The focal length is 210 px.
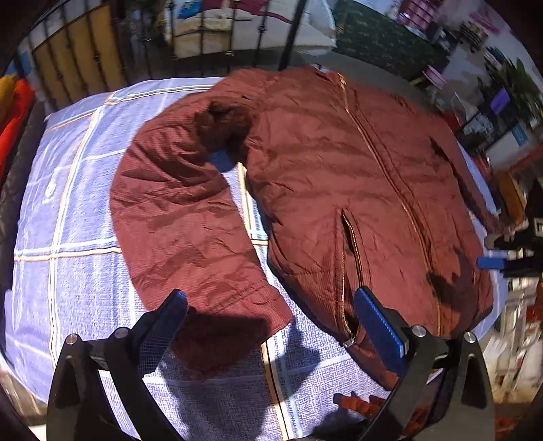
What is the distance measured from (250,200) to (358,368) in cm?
22.1

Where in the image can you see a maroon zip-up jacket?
[339,163]

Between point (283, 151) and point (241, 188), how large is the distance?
0.06 metres

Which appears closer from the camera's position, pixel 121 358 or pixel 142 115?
pixel 121 358

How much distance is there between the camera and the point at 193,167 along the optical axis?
0.19m

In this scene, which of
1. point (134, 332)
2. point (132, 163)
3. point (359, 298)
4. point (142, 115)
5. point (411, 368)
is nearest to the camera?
point (411, 368)

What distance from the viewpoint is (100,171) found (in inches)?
8.07

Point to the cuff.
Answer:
[251, 305]

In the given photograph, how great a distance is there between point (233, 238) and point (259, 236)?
0.104 feet

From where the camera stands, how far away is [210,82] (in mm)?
310

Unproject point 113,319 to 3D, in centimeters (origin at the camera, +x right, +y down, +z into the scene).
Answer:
(-15.6, 9.1, 15.2)

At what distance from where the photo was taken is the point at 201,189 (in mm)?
203

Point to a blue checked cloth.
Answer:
[68,204]

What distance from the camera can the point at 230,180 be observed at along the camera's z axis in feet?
0.77

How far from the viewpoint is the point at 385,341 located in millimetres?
69

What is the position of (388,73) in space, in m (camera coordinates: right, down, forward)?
(1.475, -1.920, 1.717)

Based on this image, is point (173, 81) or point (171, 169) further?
point (173, 81)

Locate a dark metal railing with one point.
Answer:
(202,30)

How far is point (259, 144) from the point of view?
0.22 m

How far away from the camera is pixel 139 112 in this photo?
0.25m
